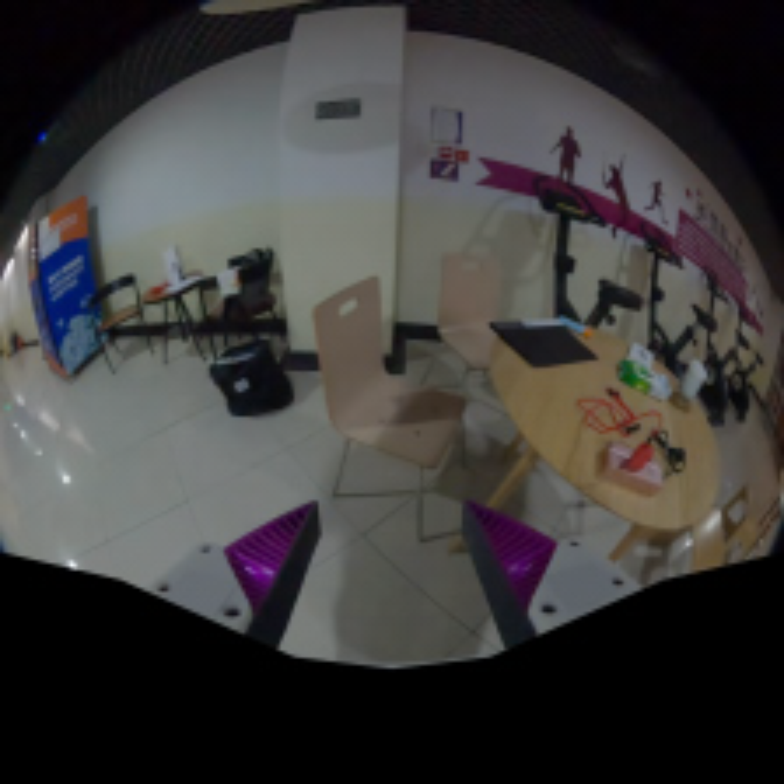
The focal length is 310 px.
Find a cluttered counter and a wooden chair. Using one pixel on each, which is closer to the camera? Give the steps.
Cluttered counter: pixel (561, 393), depth ≈ 68.0 cm
Wooden chair: pixel (376, 362), depth ≈ 123.0 cm
Depths: 68.0 < 123.0
Closer to the camera: cluttered counter
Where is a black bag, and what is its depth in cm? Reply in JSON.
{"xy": [250, 379], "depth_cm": 151.8}
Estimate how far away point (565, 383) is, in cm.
71.7
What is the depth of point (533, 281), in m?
2.141
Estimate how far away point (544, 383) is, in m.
0.711
